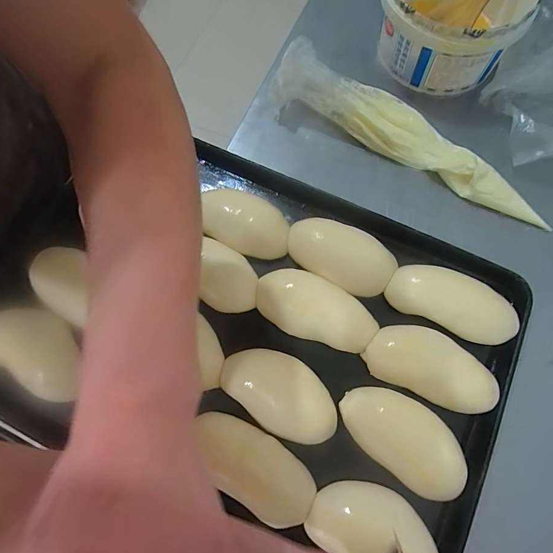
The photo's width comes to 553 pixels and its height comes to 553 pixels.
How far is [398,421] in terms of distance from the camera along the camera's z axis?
1.243 ft

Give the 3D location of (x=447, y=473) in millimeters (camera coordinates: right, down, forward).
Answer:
(178, 203, 357)

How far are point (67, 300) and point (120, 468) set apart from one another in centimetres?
34.5

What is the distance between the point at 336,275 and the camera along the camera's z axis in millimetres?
431

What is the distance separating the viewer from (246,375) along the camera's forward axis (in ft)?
1.353

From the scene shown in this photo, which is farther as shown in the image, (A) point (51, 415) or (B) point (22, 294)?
(B) point (22, 294)

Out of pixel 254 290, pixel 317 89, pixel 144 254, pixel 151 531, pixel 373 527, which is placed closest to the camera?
pixel 151 531

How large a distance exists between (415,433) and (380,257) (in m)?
0.200

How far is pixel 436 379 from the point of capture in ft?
1.236

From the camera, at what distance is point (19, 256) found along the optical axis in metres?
0.503

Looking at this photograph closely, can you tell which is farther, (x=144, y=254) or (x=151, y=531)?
(x=144, y=254)

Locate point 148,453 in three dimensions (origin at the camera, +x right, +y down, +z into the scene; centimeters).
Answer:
(-5.6, 8.0, 16.7)

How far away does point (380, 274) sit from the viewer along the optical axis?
0.426 m

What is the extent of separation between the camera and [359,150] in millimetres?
505

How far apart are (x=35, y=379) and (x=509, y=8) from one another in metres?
0.814

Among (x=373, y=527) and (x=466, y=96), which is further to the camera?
(x=466, y=96)

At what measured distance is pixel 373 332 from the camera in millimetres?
410

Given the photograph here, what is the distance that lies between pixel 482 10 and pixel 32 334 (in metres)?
0.763

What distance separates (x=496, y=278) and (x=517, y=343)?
7.9cm

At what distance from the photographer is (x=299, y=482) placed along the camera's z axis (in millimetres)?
372

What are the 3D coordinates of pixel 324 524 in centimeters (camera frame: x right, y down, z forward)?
(5.0, 24.4, 35.3)

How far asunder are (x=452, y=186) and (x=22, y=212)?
1.886 ft

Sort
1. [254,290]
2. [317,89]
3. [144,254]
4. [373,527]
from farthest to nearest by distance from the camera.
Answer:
[317,89] → [254,290] → [373,527] → [144,254]
